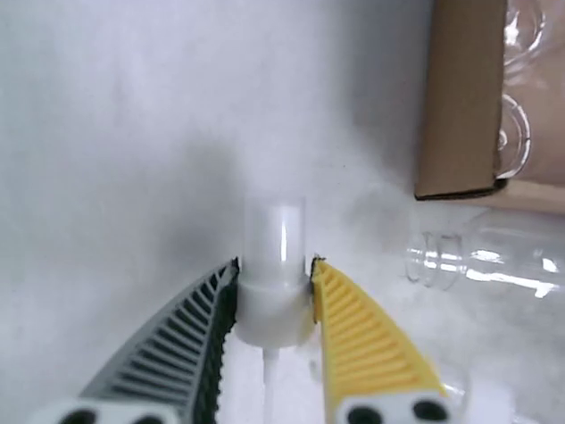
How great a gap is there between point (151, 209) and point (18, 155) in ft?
0.17

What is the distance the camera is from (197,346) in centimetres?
9.4

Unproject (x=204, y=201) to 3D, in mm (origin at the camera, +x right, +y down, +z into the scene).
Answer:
(-29, -4, 150)

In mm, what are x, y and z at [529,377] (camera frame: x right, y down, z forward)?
(96, 64, 156)

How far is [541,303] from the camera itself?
0.516 feet

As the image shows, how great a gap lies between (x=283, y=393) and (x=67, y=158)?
117 mm

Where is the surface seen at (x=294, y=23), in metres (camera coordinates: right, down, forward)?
(0.004, -0.072, 0.154)

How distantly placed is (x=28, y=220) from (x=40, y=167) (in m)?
0.02

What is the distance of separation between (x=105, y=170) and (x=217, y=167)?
0.04 m

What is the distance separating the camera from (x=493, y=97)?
0.346ft

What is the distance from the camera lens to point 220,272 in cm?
12.3

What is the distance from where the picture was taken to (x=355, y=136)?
155mm

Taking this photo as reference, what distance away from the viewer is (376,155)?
0.508 ft

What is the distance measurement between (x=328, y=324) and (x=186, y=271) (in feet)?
0.22

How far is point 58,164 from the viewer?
0.15 meters

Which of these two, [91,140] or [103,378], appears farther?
[91,140]

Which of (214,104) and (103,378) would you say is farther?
(214,104)

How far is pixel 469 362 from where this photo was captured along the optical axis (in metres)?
0.15

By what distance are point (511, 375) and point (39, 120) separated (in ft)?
0.66

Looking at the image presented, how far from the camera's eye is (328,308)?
0.358 feet
